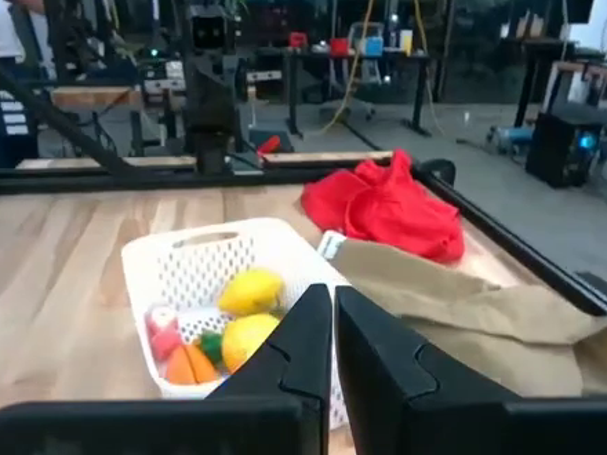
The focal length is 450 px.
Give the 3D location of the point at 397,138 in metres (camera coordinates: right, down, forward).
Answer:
(0.950, -0.893, 4.520)

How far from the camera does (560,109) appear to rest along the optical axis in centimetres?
343.4

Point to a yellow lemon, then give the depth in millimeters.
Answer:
(251, 290), 406 millimeters

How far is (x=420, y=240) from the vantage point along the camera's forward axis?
56.5cm

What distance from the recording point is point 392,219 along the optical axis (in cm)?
59.0

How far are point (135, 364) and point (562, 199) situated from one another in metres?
3.557

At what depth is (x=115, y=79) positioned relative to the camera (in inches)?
69.06

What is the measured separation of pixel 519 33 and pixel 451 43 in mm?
604

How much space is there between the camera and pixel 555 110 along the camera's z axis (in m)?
3.412

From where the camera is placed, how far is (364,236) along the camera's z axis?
0.574 meters

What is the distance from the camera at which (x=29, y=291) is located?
1.512 ft

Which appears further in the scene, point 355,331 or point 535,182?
point 535,182

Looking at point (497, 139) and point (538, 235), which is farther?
point (497, 139)

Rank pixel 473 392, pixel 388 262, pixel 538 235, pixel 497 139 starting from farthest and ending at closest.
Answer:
1. pixel 497 139
2. pixel 538 235
3. pixel 388 262
4. pixel 473 392

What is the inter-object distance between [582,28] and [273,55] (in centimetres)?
381.7

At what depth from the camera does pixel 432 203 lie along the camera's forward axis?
25.77 inches

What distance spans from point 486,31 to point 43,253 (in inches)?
188.87

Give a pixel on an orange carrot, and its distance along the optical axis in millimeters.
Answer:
(195, 359), 328 millimeters

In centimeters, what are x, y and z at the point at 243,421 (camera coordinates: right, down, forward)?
(-0.5, 1.5, 3.6)
